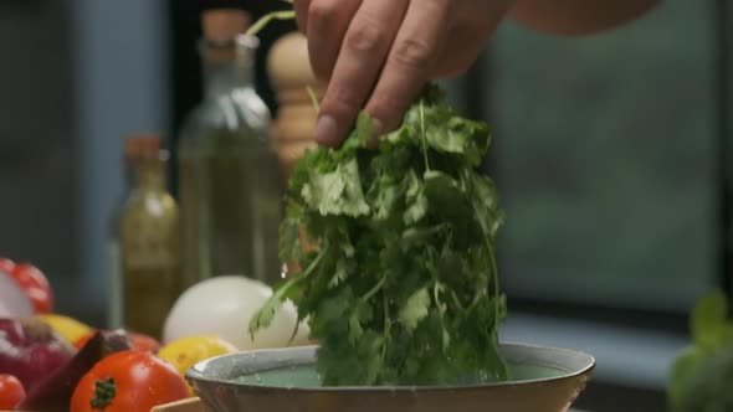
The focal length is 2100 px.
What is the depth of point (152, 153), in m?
1.685
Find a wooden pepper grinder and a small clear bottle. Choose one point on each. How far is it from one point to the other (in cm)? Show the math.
Wooden pepper grinder: pixel (292, 106), depth ≈ 164.4 cm
Small clear bottle: pixel (229, 166), depth ≈ 166.0 cm
Difference across the image ≈ 6.9 cm
Depth difference = 166.0 - 164.4 = 1.6 cm
Straight-line distance = √(difference across the image² + depth difference²) = √(6.9² + 1.6²) = 7.1 cm
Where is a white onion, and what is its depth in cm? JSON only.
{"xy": [231, 314], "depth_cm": 145.8}
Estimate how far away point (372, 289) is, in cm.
111.4
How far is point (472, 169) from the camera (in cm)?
113.6
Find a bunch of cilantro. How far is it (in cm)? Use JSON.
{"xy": [396, 252], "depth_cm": 110.4}
